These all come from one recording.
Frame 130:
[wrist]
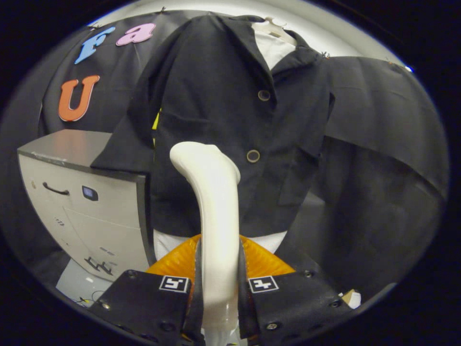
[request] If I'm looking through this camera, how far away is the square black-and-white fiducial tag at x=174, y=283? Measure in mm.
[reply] 55 millimeters
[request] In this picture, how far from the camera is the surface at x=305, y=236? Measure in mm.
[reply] 850 millimeters
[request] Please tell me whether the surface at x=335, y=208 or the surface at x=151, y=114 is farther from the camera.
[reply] the surface at x=335, y=208
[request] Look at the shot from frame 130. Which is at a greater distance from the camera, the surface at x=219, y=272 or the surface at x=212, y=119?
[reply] the surface at x=212, y=119
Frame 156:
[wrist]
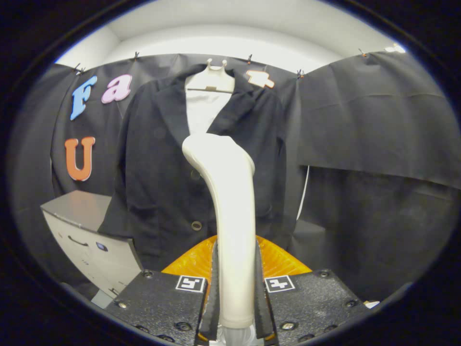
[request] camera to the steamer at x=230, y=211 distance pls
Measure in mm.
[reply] 108 millimeters
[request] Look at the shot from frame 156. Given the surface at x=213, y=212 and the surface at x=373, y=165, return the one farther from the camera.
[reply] the surface at x=373, y=165
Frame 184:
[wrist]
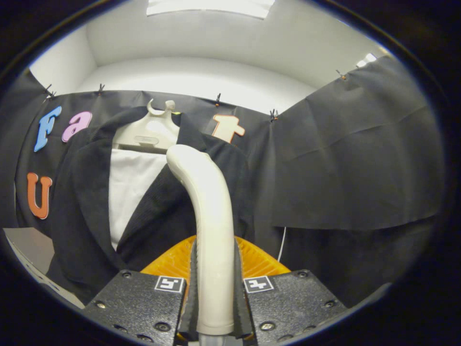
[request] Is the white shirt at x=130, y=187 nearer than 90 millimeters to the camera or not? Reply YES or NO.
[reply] NO
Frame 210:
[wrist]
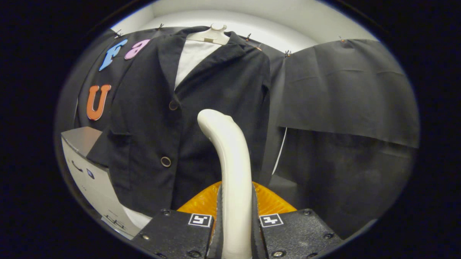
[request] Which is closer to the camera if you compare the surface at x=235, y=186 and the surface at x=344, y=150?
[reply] the surface at x=235, y=186
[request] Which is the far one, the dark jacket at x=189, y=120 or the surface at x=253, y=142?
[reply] the surface at x=253, y=142
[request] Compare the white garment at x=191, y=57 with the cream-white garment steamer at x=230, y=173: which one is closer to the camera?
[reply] the cream-white garment steamer
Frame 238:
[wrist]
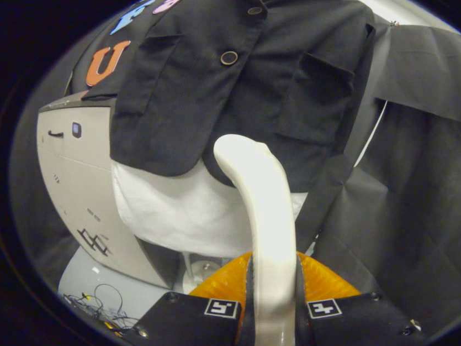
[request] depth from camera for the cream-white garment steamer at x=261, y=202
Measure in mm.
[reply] 113 millimeters
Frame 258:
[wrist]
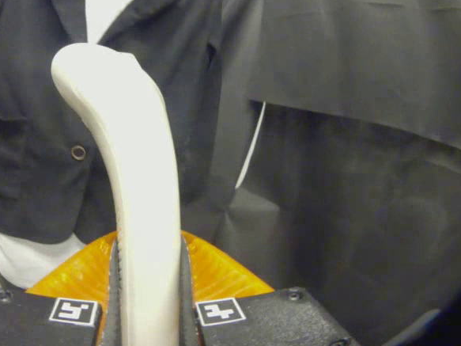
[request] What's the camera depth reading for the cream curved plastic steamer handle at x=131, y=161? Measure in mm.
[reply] 106 millimeters
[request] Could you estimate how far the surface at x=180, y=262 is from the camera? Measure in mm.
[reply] 109 millimeters
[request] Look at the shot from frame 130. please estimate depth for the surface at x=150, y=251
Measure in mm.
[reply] 342 millimeters
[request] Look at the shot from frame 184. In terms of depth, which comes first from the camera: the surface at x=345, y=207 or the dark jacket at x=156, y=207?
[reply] the dark jacket at x=156, y=207
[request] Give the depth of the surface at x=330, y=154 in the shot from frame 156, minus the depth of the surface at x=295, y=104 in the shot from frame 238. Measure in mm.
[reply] 438 millimeters
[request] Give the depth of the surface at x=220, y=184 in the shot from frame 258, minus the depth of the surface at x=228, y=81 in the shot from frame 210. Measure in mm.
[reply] 780 millimeters
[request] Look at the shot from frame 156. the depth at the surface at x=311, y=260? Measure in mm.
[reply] 739 millimeters
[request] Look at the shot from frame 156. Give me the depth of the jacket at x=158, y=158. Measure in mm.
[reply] 301 millimeters
